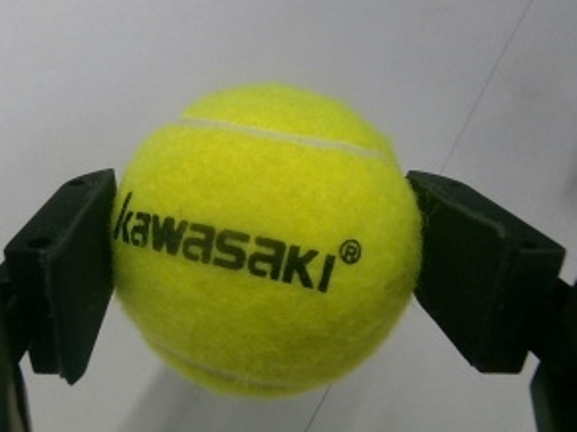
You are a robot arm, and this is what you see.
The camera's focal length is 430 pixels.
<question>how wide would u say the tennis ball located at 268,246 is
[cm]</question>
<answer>6.7 centimeters.</answer>
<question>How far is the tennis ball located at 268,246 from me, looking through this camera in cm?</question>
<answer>8.3 centimeters.</answer>
